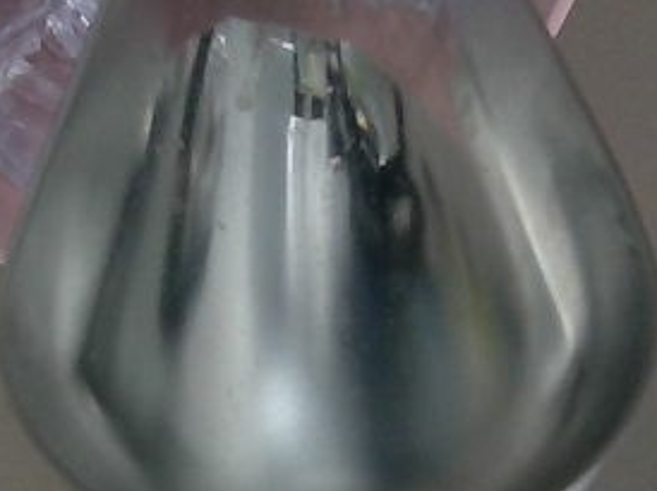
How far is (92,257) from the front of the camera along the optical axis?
13.3cm

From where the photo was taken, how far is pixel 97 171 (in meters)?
0.14

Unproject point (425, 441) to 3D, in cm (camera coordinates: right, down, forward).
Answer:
(1.1, 2.2, 12.2)

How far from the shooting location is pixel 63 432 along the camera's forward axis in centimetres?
12.6

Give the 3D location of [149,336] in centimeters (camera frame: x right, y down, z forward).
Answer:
(-2.1, 1.0, 12.7)

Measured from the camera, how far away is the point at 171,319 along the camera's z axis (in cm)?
12.7

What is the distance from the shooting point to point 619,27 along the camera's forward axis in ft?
1.20

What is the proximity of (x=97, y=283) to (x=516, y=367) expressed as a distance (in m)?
0.05

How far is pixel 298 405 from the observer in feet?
0.40

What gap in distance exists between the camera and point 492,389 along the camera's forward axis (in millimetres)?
127

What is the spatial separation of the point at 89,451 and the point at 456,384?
4.3 cm

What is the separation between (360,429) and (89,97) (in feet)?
0.19

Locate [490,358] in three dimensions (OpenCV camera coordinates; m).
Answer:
(0.018, 0.013, 0.128)

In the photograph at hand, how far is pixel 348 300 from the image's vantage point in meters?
0.13

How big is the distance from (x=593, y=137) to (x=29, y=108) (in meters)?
0.18

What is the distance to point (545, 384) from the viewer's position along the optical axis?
0.13 m

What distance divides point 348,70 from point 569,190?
3.1 cm

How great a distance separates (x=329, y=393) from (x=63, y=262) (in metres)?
0.04
